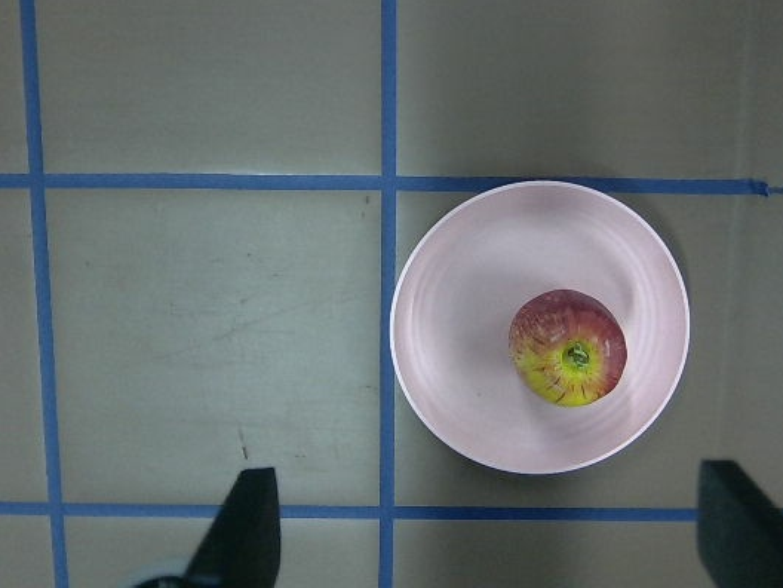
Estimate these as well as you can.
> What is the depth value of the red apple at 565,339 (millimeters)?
411
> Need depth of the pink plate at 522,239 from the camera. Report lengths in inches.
18.5
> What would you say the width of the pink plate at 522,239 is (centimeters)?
19.9
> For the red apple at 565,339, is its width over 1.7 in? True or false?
true
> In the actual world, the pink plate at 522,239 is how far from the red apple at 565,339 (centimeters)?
8.5
